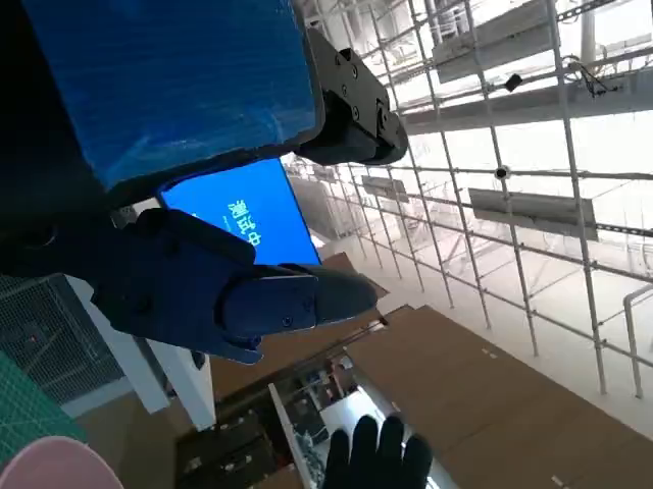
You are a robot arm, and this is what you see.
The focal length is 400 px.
Guess how far the point at (47, 429) is from the lens. -> about 0.5 meters
Guess how far the point at (505, 440) is from the lens. -> about 2.1 meters
Guess how far the point at (634, 361) is from the lens. -> about 2.4 meters
Guess how far the point at (591, 342) is from the lens. -> about 2.7 meters
Guess how far the point at (100, 361) is from the lens. -> about 1.1 meters
Guess how far the point at (320, 433) is from the lens. -> about 2.8 meters
